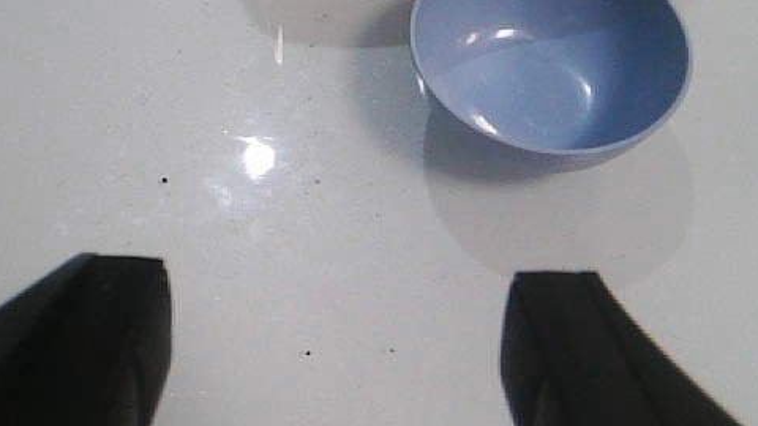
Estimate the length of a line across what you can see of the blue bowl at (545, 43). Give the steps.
True span ≈ 13.3 cm
Edges: (415, 2), (685, 92)
Span in the image = √((685 - 415)² + (92 - 2)²) = 285 px
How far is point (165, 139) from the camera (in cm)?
40.8
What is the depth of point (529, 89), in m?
0.421
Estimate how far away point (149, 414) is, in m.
0.105
